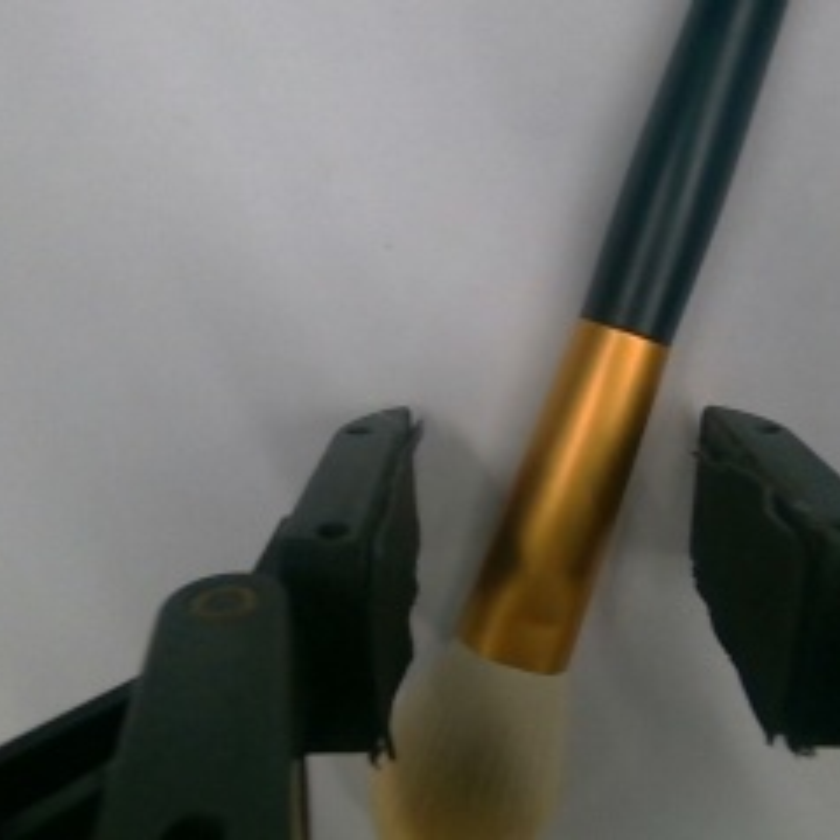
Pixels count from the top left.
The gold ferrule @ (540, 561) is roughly 1.3 centimeters across.
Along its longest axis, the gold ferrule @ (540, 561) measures 4.6 centimeters.
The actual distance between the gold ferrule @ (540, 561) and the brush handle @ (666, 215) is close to 4.7 centimeters.
